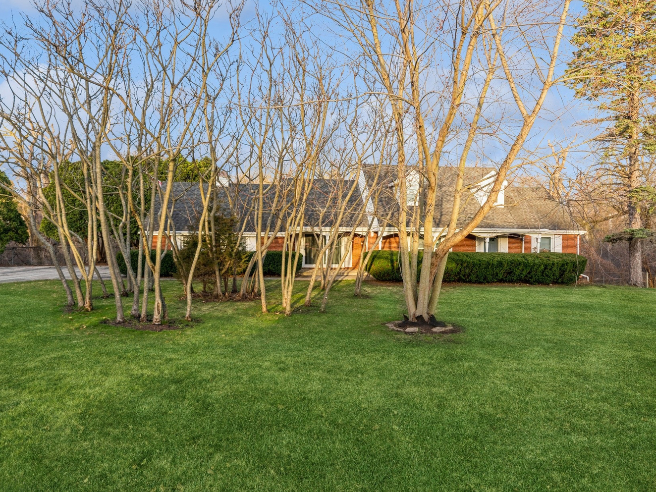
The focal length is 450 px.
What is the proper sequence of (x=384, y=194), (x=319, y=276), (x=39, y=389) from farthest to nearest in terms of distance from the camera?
(x=319, y=276), (x=384, y=194), (x=39, y=389)

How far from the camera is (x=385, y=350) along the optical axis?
6503 mm

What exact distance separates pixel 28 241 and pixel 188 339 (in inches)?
1049

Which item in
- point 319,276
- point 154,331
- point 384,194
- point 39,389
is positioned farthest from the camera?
point 319,276

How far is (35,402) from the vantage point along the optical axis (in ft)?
14.3

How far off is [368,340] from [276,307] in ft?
11.0

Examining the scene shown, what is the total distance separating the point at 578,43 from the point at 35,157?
33.1 ft

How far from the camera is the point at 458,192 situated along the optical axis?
6932mm

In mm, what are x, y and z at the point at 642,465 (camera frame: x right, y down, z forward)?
(2305, 1607, 3349)

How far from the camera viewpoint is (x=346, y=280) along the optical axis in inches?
642

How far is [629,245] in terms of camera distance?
18.3 m

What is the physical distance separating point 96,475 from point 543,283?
16264 millimetres

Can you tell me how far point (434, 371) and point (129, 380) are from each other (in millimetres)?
3568

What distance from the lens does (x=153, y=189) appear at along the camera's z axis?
23.5 feet

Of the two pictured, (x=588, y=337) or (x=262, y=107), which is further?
(x=588, y=337)

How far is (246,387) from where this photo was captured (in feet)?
16.1

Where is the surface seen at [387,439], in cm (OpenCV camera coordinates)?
(49, 160, 375)

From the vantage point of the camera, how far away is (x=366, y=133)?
9518 mm

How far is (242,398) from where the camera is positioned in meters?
4.60

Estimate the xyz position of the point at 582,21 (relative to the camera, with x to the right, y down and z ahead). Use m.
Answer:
(3.40, -3.00, 5.99)

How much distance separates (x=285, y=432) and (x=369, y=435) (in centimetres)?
72

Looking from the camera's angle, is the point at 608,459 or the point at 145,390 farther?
the point at 145,390
